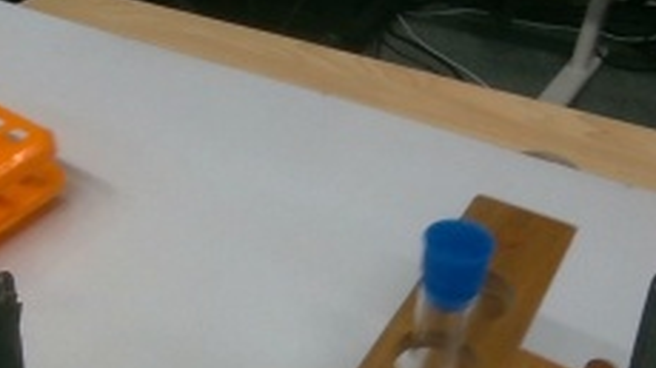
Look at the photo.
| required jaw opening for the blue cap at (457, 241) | 1.5 cm |
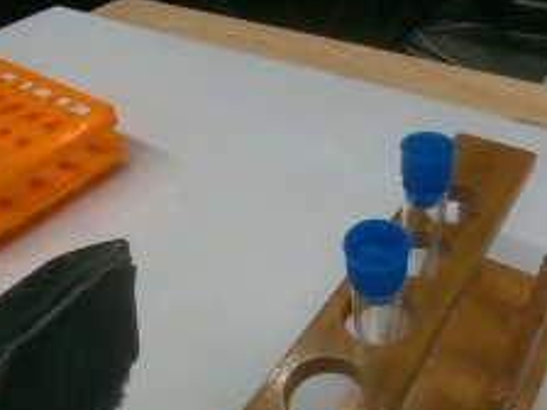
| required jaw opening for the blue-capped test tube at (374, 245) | 1.3 cm |
